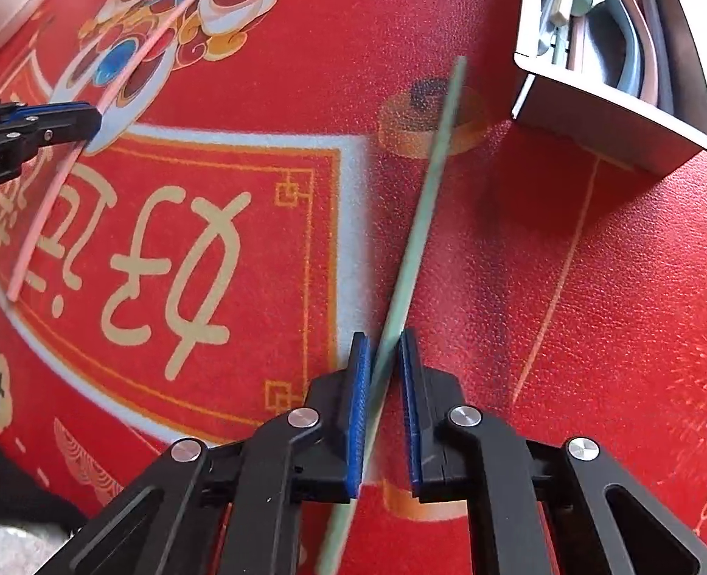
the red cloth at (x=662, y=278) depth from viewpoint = 11.8 centimetres.
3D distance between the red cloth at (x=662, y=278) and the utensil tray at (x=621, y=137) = 6.1 centimetres.
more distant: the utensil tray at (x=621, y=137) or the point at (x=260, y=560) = The utensil tray at (x=621, y=137).
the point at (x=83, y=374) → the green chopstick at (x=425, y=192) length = 18.1 centimetres.
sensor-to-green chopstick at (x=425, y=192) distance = 13.7 centimetres.
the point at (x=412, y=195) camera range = 13.7 centimetres.
